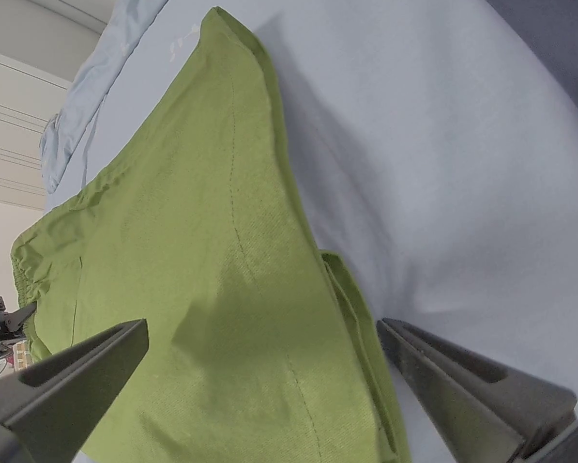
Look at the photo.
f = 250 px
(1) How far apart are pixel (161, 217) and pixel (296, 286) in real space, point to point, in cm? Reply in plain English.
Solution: About 9.8 cm, straight-line.
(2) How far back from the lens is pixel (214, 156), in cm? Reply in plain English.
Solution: Estimated at 11.6 cm.
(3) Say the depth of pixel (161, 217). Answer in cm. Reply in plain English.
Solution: I'd say 13.5 cm.
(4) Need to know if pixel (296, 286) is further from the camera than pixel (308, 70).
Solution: No.
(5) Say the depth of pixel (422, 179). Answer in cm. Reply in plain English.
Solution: Pixel (422, 179) sits about 8.5 cm away.
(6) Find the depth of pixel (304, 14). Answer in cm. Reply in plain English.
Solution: I'd estimate 12.3 cm.
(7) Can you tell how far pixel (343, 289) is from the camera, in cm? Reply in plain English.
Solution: 9.0 cm.
